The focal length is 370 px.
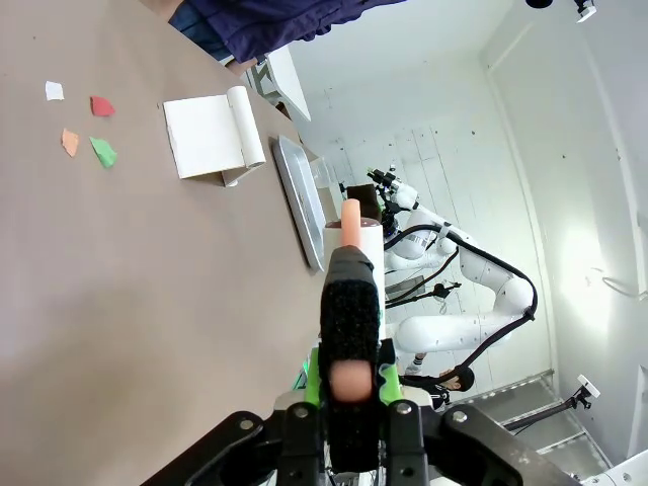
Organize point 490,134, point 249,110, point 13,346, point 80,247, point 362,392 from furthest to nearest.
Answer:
1. point 490,134
2. point 249,110
3. point 80,247
4. point 13,346
5. point 362,392

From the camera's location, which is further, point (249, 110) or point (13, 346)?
point (249, 110)

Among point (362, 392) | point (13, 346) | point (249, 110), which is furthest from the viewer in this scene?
point (249, 110)

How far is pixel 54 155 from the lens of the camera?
0.799 feet

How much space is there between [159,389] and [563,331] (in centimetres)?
469.7

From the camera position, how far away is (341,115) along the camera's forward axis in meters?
3.998

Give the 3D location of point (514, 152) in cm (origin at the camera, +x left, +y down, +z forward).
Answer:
(-236.9, -117.6, 384.3)

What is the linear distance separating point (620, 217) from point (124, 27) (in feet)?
11.881

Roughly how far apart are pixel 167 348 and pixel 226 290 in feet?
0.523

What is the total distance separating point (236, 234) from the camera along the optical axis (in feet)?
1.849

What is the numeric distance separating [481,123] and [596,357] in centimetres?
303.0

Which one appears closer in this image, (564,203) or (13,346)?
(13,346)

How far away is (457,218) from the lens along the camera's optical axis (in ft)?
13.053

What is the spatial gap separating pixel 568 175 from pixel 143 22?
3874mm

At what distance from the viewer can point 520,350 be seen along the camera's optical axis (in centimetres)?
397.4

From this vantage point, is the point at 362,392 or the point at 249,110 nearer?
the point at 362,392

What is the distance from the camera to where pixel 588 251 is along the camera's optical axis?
3018 millimetres

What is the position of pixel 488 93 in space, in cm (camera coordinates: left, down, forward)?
(-208.7, -190.8, 384.3)

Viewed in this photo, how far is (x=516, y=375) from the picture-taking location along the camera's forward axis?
399.1 cm

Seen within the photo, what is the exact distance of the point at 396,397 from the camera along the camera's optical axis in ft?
0.339

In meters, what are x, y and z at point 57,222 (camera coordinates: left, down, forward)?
(0.206, -0.023, 0.241)

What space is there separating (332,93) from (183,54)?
149.81 inches

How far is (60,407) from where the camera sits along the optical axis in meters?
0.187
